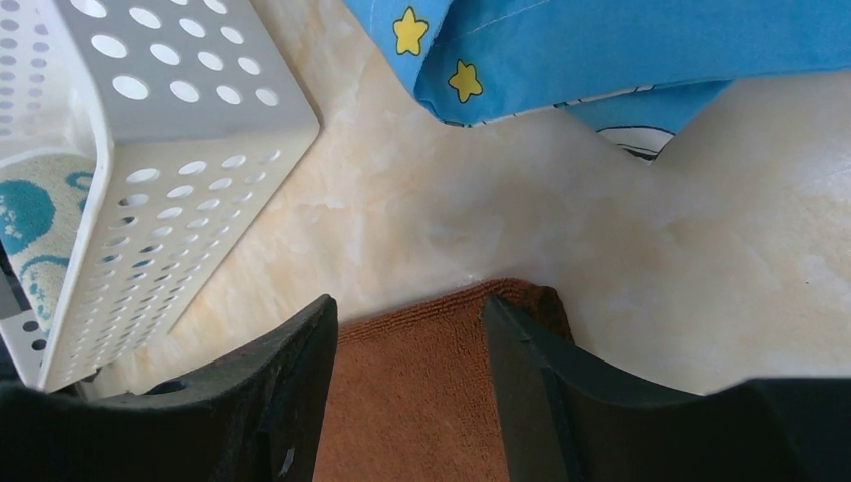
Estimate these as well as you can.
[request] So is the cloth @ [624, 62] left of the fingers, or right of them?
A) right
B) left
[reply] A
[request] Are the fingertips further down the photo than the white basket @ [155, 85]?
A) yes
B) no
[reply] A
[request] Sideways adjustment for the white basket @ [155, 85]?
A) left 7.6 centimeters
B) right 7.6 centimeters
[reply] A
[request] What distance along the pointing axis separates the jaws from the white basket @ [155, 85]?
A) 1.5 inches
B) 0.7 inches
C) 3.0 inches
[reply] A
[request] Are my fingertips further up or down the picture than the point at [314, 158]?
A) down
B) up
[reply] A
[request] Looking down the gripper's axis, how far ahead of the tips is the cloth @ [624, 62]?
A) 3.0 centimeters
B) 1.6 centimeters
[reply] B
